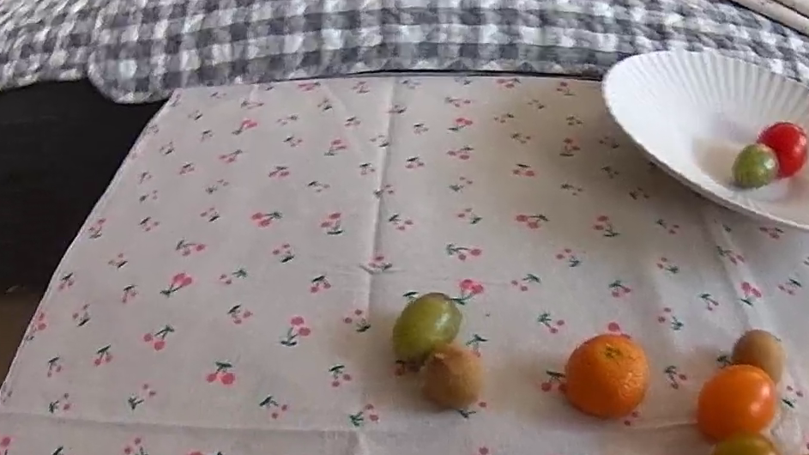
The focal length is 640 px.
[request] Raising the minimum range of a depth filter until one of the smooth orange fruit at (606, 372) or the red tomato at (787, 139) is dropped, which goes first?
A: the red tomato B: the smooth orange fruit
[reply] B: the smooth orange fruit
[request] Shifting my gaze from the smooth orange fruit at (606, 372) to the green fruit at (430, 321) in this shot, do my eyes move right or left?
A: right B: left
[reply] B: left
[request] If the image is turned a quarter turn clockwise, does the red tomato at (787, 139) end up higher or lower than the green fruit at (430, 321)?
A: lower B: higher
[reply] A: lower
[request] With a dark bar growing down from the image's top, would the green fruit at (430, 321) stay uncovered longer than the red tomato at (787, 139)?
A: no B: yes
[reply] B: yes
[request] To nest the red tomato at (787, 139) onto the smooth orange fruit at (606, 372), which horizontal direction must the red tomato at (787, 139) move as the camera sees it: right or left?
A: left B: right
[reply] A: left
